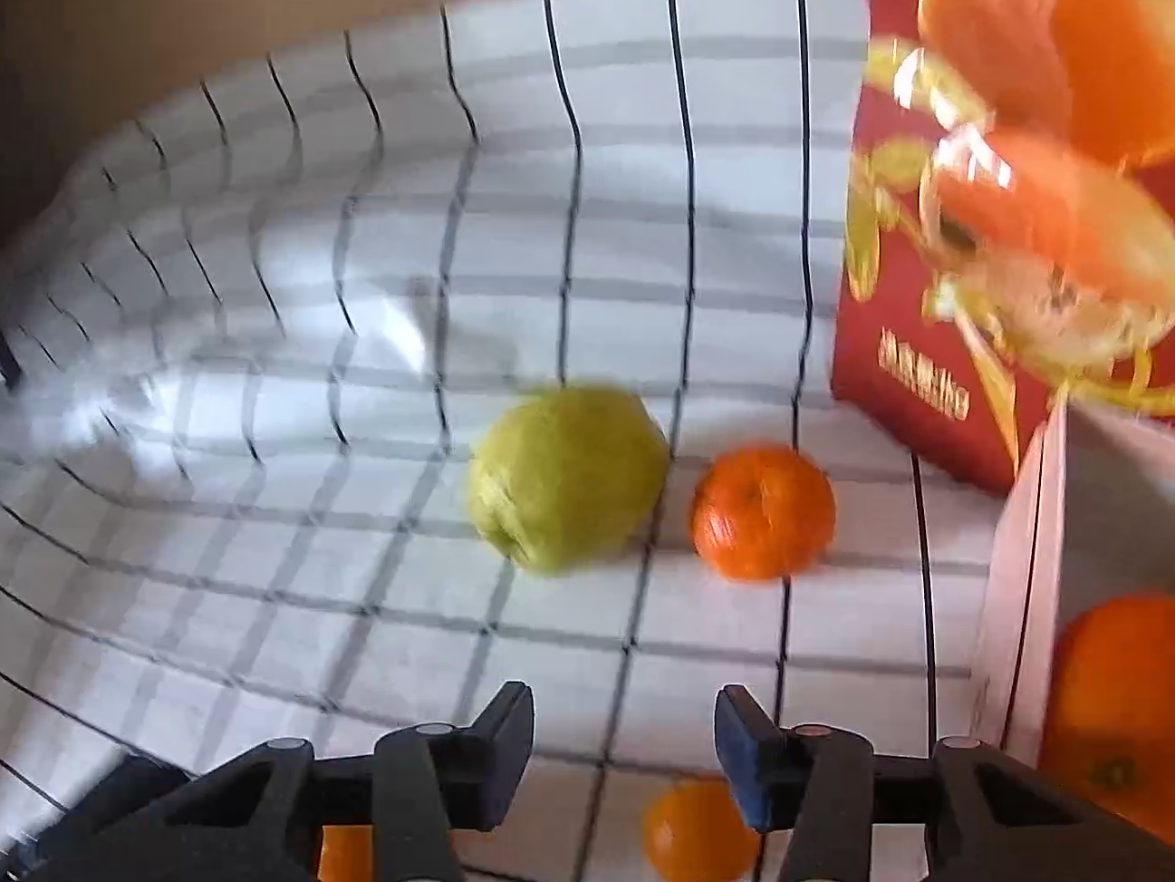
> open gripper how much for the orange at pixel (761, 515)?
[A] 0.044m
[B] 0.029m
[A] 0.044m
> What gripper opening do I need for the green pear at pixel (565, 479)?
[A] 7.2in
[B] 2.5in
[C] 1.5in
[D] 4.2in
[B] 2.5in
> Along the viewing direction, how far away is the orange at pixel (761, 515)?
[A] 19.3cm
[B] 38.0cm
[A] 19.3cm
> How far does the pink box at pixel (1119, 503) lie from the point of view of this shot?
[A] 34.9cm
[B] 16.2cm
[B] 16.2cm
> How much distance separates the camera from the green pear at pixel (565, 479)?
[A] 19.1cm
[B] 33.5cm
[A] 19.1cm
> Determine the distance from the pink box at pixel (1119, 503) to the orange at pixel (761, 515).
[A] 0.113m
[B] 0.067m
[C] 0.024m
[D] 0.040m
[A] 0.113m
